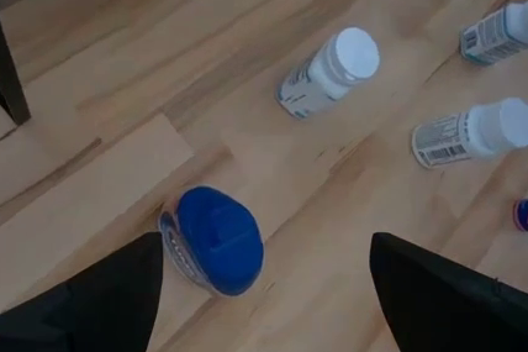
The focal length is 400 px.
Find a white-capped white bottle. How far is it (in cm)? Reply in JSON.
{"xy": [341, 66], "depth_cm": 28.5}
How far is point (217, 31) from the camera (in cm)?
34.3
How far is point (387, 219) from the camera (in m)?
0.39
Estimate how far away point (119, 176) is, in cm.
29.6
